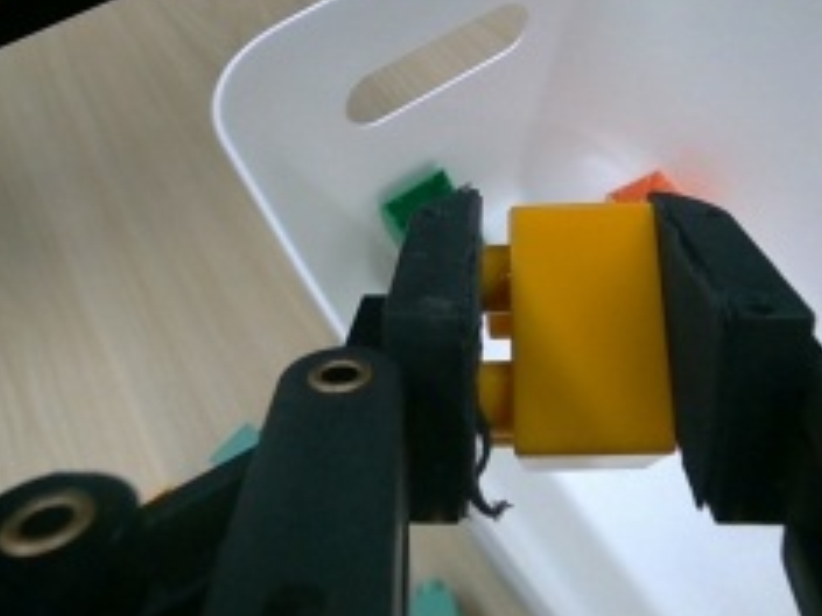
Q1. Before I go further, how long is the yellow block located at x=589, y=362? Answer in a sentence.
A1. In real life, the yellow block located at x=589, y=362 is about 3.3cm long.

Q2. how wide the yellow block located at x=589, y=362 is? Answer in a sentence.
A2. The real width of the yellow block located at x=589, y=362 is roughly 1.8cm.

